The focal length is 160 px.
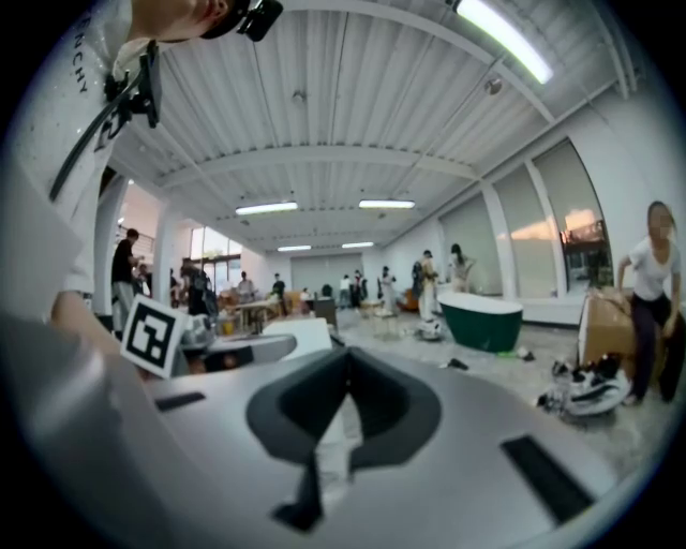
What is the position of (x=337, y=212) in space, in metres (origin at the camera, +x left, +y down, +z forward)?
(0.310, -1.500, 4.071)

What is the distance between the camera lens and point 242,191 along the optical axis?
102.56 inches

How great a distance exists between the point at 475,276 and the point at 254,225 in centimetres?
578.0

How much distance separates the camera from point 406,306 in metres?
4.684

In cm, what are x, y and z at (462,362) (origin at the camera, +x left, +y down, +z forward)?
(-123.8, 101.7, 139.2)

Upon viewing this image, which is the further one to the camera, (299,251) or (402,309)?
(299,251)

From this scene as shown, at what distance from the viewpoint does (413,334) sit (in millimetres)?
2705

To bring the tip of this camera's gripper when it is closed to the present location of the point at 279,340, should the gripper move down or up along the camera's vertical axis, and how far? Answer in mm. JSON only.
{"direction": "down", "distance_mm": 27}

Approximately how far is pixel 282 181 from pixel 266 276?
4.184 m

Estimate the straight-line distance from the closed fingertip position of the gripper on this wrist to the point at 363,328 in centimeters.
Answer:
370.6

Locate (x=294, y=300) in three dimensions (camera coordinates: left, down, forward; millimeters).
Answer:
(2270, 1283, 6400)

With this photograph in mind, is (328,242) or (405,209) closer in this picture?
(405,209)

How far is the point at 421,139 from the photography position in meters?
1.880

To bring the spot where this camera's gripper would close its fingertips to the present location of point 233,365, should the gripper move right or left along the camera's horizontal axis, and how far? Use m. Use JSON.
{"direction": "left", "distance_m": 0.110}

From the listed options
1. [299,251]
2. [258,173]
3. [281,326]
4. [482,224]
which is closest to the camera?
[281,326]

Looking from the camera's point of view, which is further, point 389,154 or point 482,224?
point 482,224

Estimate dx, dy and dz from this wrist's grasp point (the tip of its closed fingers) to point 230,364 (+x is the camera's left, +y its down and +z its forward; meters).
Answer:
(0.112, 0.042, 0.020)

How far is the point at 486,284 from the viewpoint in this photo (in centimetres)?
275.8

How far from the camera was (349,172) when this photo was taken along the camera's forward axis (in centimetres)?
258.3

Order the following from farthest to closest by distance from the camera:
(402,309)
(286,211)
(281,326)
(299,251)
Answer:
(299,251) → (402,309) → (286,211) → (281,326)

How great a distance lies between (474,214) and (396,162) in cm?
221.7

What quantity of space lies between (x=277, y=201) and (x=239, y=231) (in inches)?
84.03

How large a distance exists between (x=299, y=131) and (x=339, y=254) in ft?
15.130

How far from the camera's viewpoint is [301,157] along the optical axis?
6.065ft

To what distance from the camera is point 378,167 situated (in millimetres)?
2510

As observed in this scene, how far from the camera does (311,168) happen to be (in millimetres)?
2387

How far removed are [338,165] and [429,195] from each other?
241.0cm
